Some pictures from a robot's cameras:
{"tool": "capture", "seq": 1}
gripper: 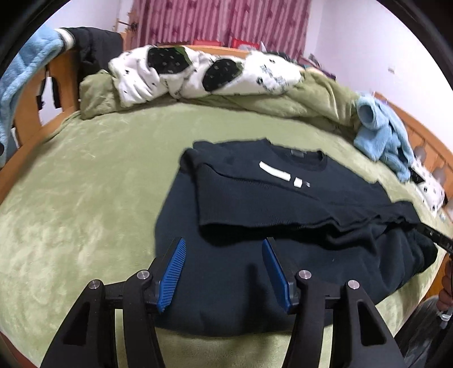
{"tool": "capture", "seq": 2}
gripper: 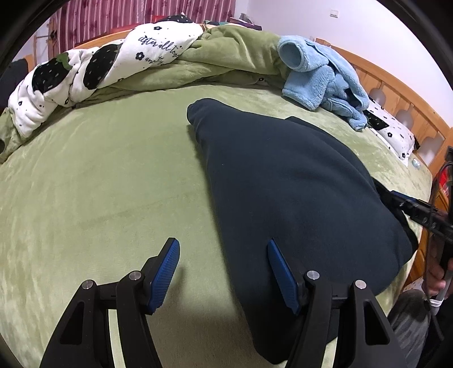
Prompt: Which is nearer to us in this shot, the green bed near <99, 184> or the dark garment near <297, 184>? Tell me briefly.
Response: The dark garment.

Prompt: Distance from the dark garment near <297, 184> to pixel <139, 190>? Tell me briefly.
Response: approx 18.9 centimeters

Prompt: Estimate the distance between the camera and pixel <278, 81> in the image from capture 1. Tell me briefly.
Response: Looks like 51.5 centimeters.

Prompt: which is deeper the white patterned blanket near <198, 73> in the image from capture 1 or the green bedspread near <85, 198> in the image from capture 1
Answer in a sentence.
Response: The white patterned blanket sits farther back.

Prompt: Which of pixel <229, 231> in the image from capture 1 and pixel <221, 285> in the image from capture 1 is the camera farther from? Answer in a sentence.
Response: I'd go with pixel <229, 231> in the image from capture 1.

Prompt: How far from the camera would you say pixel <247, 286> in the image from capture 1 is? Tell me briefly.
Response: Roughly 14.4 centimeters.

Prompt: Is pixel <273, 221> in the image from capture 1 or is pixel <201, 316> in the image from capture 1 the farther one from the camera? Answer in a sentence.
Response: Pixel <273, 221> in the image from capture 1 is deeper.

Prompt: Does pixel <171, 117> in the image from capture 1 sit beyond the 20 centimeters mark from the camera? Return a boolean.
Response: true

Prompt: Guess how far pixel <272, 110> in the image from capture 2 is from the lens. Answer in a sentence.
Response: It's 42.0 centimeters away.

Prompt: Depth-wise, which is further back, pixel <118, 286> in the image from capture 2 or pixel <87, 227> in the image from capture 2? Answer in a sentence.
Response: Pixel <87, 227> in the image from capture 2 lies farther out.

